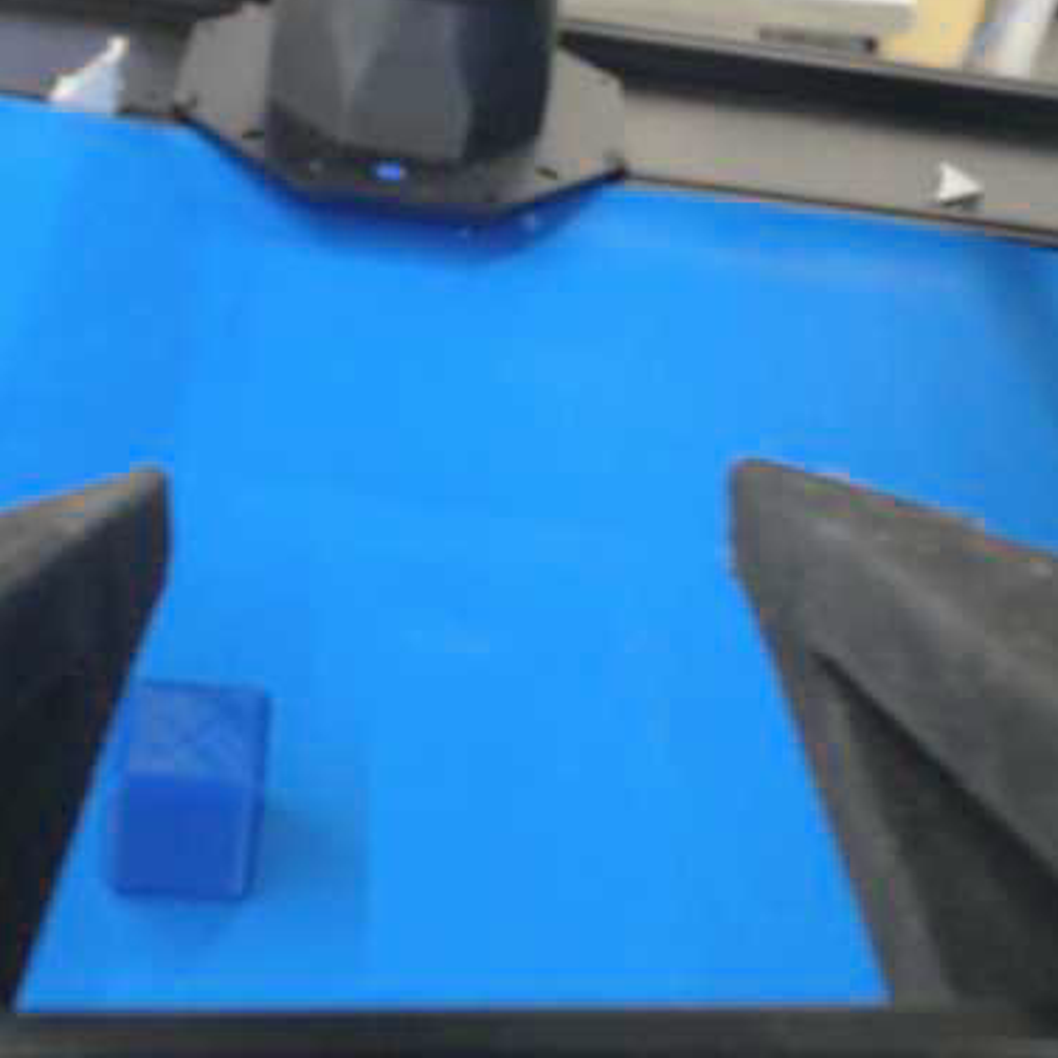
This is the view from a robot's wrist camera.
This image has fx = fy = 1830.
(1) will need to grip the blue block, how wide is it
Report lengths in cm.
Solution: 3.6
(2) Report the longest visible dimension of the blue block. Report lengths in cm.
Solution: 5.5
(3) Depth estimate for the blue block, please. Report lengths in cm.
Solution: 46.5
